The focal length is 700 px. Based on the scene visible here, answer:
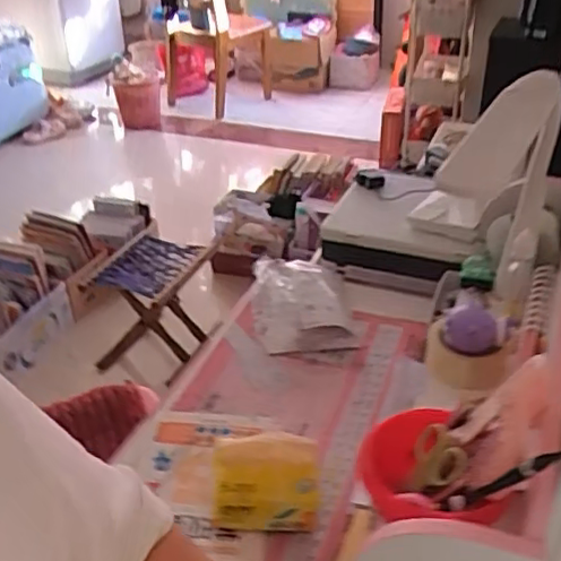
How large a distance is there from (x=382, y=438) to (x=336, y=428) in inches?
15.04

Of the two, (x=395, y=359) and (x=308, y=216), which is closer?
(x=395, y=359)

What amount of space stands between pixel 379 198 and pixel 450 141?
0.85 m

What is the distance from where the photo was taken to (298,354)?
3.696 feet

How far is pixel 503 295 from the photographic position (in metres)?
1.03

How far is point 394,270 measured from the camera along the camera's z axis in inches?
52.93

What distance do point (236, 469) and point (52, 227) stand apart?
1.60m

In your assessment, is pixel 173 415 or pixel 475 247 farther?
pixel 475 247

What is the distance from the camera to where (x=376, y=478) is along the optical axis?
620mm

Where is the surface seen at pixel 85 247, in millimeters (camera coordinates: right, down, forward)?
(-598, -101, 2181)

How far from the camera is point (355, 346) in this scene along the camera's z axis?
1122 millimetres

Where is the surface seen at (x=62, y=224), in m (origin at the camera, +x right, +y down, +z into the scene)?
(-0.670, -0.171, 2.198)

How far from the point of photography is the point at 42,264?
7.104 feet

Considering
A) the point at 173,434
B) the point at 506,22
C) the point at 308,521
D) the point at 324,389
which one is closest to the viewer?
the point at 308,521

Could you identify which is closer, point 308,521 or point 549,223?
point 308,521

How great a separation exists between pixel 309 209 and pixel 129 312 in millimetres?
739

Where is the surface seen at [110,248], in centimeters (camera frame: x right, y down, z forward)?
(-56.8, -10.6, 237.4)

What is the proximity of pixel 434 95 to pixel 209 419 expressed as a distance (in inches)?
85.58

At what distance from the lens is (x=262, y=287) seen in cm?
123.4

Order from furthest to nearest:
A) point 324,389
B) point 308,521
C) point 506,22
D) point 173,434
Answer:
point 506,22 → point 324,389 → point 173,434 → point 308,521

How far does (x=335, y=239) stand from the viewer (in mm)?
1406

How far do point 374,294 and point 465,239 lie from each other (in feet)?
0.65

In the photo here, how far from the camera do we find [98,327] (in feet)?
6.94
